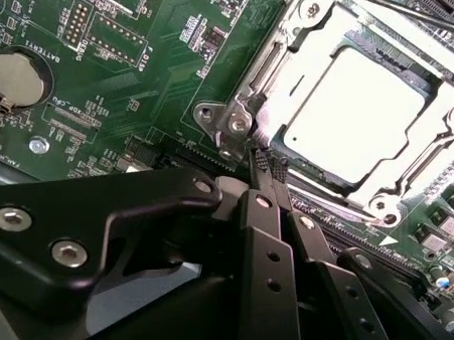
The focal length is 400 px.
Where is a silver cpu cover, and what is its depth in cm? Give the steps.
Position in the image: (355, 121)
Edges: (308, 183), (401, 16)
Apparent size = sqrt((401 - 308)^2 + (183 - 16)^2) = 191 px
True size ≈ 6.9 cm
Depth = focal length * true size / apparent size = 400 * 6.9 / 191 = 14.5 cm
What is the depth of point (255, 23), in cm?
13.9
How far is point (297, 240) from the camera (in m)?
0.116
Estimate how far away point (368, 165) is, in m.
0.158
